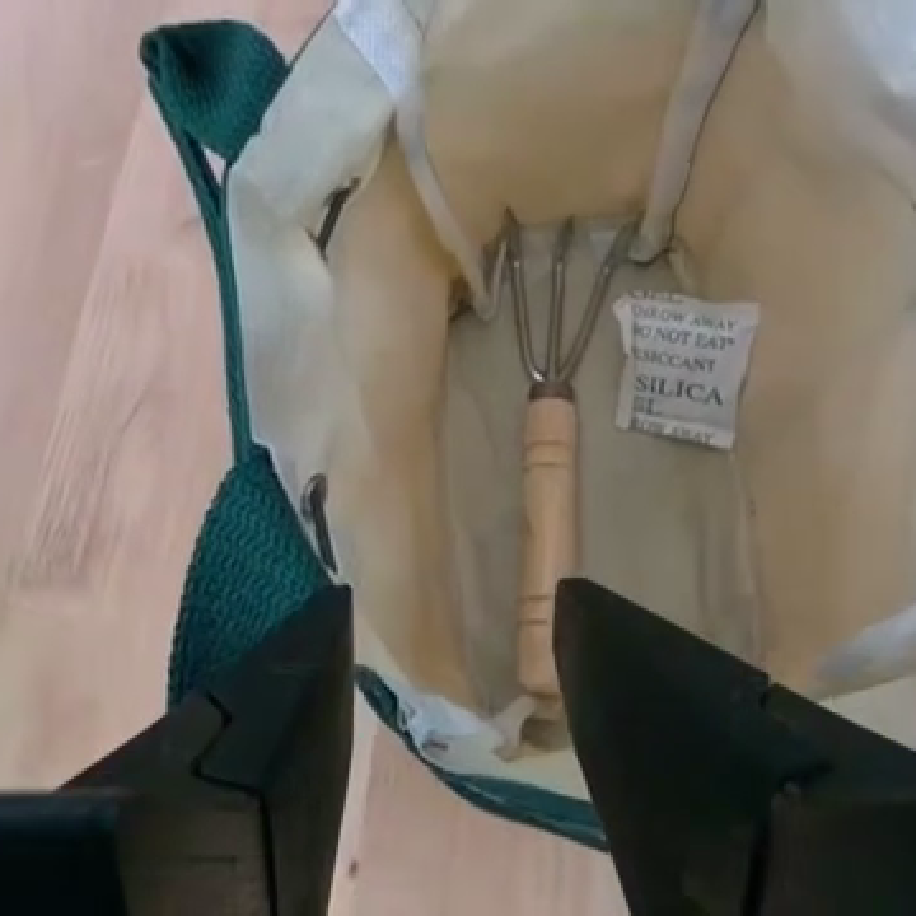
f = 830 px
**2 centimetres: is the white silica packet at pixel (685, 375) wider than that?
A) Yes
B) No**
A

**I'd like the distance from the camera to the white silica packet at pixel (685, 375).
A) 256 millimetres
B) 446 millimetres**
A

